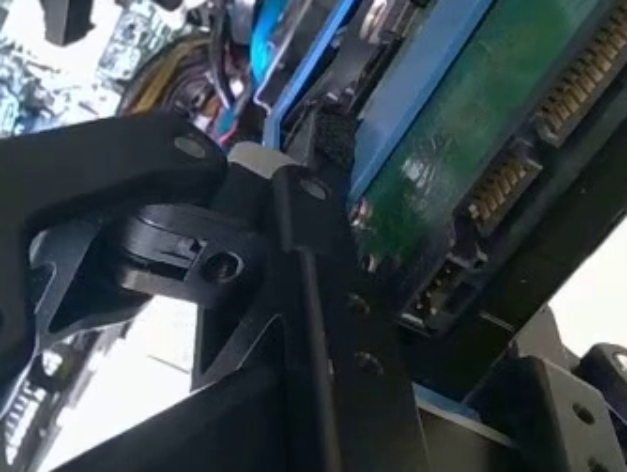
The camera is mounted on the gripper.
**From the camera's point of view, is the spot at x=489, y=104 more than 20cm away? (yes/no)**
no

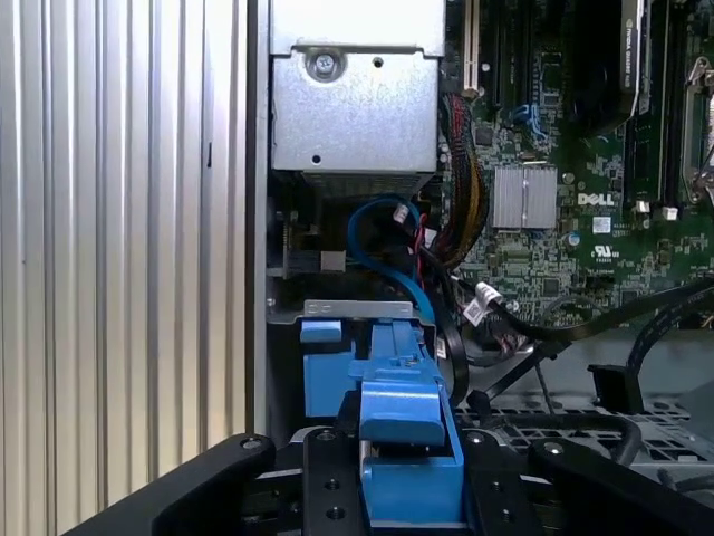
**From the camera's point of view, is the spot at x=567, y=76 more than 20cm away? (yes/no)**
yes

